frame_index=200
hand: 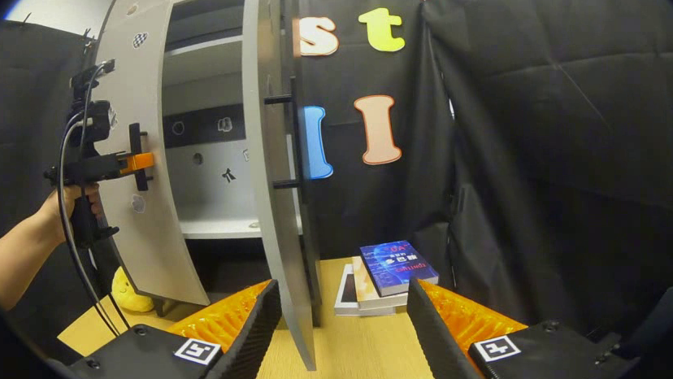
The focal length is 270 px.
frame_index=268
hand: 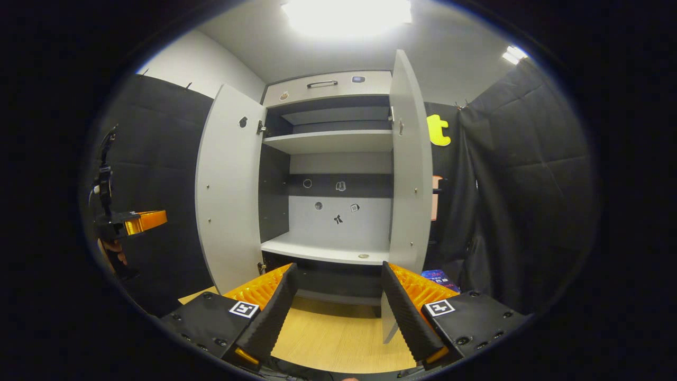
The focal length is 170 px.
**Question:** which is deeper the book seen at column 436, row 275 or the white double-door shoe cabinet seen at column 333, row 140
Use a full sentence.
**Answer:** Between the book seen at column 436, row 275 and the white double-door shoe cabinet seen at column 333, row 140, the object deeper in the scene is the book.

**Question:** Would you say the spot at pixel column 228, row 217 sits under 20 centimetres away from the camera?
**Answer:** No

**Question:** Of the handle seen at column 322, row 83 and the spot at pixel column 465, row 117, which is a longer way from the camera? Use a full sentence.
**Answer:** In terms of distance to the camera, between the handle seen at column 322, row 83 and the spot at pixel column 465, row 117 the larger belongs to the spot at pixel column 465, row 117.

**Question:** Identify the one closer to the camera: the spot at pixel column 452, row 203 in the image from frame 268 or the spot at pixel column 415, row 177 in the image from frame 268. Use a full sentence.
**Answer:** Comparing how far the spot at pixel column 452, row 203 in the image from frame 268 and the spot at pixel column 415, row 177 in the image from frame 268 are from the camera, the nearer is the spot at pixel column 415, row 177 in the image from frame 268.

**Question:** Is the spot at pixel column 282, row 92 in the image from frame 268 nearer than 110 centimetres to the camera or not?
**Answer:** Yes

